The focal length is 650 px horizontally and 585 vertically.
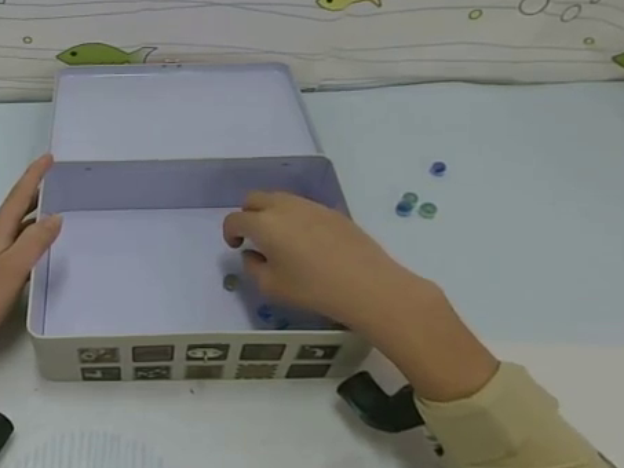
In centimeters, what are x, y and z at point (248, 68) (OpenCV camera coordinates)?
(-6.2, -19.3, 68.1)

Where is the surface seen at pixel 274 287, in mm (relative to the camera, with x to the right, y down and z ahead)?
(-26, 41, 465)

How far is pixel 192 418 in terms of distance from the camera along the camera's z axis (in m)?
0.479

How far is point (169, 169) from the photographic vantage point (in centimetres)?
55.0

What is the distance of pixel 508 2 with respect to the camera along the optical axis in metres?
0.719

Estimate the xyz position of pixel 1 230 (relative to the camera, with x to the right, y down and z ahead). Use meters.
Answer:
(-0.224, 0.002, 0.443)

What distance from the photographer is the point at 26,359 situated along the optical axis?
1.535ft

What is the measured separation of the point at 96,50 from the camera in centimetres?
62.1

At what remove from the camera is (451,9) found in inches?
27.69

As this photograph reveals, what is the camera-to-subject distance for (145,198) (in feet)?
1.801

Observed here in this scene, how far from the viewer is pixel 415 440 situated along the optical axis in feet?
1.673

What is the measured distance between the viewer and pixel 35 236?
1.435 feet
